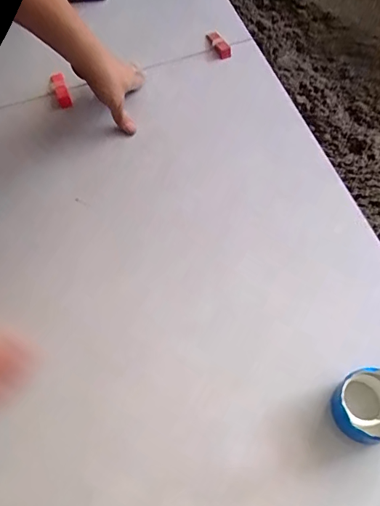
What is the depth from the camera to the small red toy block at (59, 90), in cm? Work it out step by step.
Edge pixels: (54, 73), (65, 108)
Physical size parallel to the image plane ≈ 6.2 cm
Apparent size = √((65 - 54)² + (108 - 73)²) = 37 px
Focal length ≈ 420 px
Distance = focal length × physical size / apparent size = 420 × 6.2 / 37 = 70.4 cm
